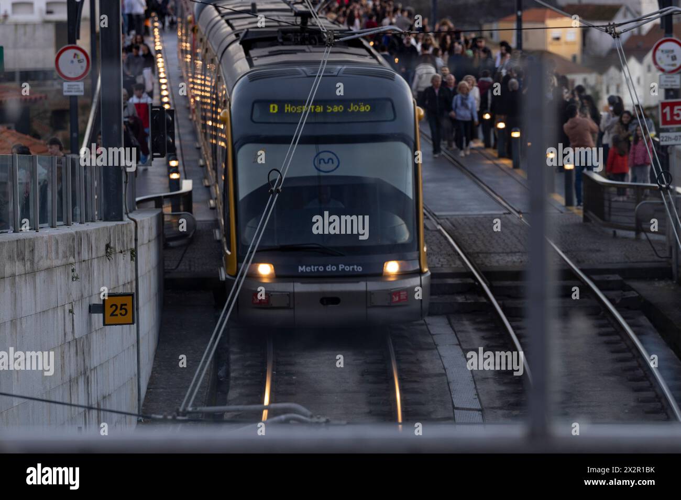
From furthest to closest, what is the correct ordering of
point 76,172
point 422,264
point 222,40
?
point 222,40 > point 422,264 > point 76,172

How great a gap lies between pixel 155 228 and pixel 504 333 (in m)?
4.20

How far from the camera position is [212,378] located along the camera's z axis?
42.4 ft

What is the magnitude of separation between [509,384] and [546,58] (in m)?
10.1

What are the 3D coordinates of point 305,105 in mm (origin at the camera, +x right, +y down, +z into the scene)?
(-374, -1527, 13086)

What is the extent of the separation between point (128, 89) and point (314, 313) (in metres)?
11.5

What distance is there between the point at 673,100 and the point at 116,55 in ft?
23.6

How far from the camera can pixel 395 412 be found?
459 inches

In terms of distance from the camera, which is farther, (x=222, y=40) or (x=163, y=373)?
(x=222, y=40)

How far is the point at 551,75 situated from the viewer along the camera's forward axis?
11.6 feet

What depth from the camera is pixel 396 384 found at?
12.4 metres

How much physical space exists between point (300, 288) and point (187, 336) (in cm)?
214

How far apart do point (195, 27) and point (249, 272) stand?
1130 centimetres

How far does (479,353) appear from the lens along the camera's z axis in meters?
13.7

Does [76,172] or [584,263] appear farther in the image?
[584,263]

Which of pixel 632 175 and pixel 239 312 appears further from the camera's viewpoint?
pixel 632 175

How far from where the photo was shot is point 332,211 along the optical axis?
1291 cm

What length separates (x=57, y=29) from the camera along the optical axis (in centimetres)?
5322

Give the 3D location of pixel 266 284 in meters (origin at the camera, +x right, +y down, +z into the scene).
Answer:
(-0.78, 0.36, 13.01)

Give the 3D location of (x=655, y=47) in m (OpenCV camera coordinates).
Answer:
(4.47, -2.88, 17.56)

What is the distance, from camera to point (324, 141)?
13.0m

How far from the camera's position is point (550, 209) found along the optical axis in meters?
2.80

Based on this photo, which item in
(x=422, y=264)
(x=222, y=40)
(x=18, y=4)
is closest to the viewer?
(x=422, y=264)
